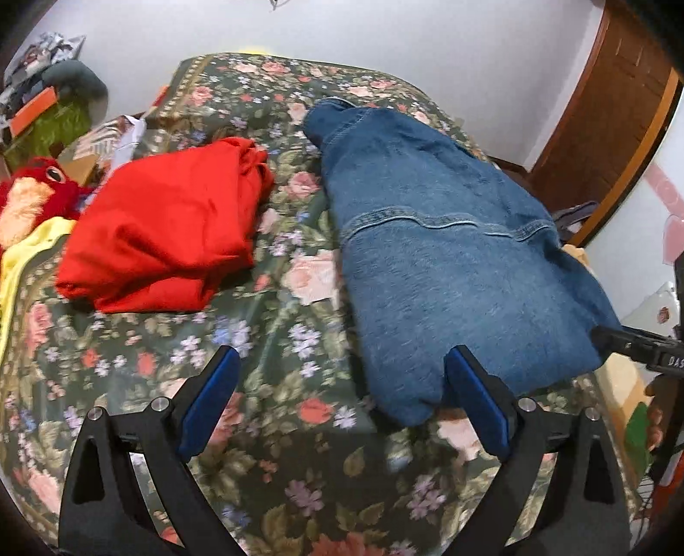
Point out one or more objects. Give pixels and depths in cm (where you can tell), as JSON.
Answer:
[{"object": "blue denim garment", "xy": [451, 265], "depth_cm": 14.7}, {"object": "red plush toy", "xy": [32, 200]}, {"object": "folded red garment", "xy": [170, 226], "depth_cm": 19.7}, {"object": "floral bedspread", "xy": [274, 343], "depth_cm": 19.3}]

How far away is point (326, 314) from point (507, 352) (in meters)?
0.135

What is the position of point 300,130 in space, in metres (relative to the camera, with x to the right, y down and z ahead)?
(-0.077, -0.270, 0.430)

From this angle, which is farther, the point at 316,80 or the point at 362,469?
the point at 316,80

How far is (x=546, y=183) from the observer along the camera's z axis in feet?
4.963

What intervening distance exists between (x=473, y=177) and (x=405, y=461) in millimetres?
250

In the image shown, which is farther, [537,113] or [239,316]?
[537,113]

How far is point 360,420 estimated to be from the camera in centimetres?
15.0

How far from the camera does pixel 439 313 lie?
0.126 m

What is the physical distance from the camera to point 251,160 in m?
0.270

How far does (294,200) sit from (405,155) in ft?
0.461

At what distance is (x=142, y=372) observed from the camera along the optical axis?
160 millimetres

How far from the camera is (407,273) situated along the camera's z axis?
0.143m

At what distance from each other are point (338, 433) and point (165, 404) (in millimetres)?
114

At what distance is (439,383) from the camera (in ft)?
0.358

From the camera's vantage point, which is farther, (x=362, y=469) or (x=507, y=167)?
(x=507, y=167)

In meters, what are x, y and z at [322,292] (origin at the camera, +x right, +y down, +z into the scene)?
(-0.016, 0.012, 0.220)

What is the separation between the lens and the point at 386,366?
0.393 feet
